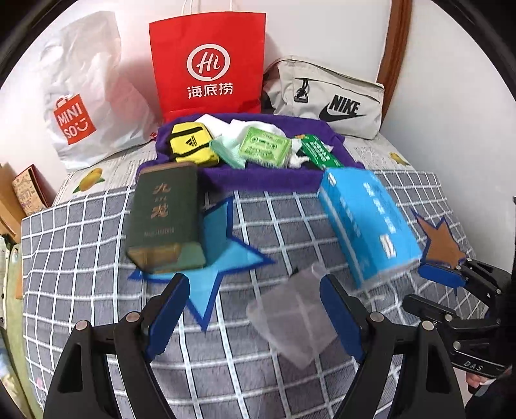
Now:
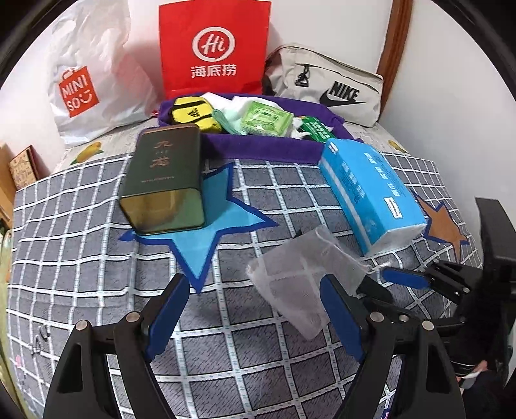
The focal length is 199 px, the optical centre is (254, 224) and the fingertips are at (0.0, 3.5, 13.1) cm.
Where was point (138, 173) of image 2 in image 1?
[139, 223]
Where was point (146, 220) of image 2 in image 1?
[151, 262]
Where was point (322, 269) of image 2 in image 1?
[316, 306]
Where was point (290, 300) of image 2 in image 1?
[285, 336]
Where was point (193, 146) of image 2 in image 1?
[190, 188]
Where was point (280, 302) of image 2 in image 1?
[276, 337]
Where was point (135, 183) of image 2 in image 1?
[138, 234]
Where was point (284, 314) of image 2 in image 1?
[279, 348]
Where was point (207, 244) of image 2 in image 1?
[210, 285]
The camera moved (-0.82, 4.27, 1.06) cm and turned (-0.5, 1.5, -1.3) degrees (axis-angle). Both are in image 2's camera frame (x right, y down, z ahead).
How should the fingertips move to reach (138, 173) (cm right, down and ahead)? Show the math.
Same point in image 1: (139, 223)
Lens distortion: too large to triangulate
Estimated depth ~ 15.8 cm
Right of the camera ~ -10.9 cm
Down from the camera ~ -4.7 cm
From the fingertips = (right, down, depth) - fingertips = (-10.9, -4.7, 15.8) - (0.0, 3.5, 13.1) = (-10.9, -8.2, 2.7) cm
Between the fingers? no
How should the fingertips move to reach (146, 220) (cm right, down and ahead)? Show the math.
Same point in image 1: (151, 262)
Lens distortion: too large to triangulate
Estimated depth ~ 17.4 cm
Right of the camera ~ -10.6 cm
Down from the camera ~ -0.3 cm
From the fingertips = (right, down, depth) - fingertips = (-10.6, -0.3, 17.4) - (0.0, 3.5, 13.1) = (-10.6, -3.8, 4.3) cm
Between the fingers? no
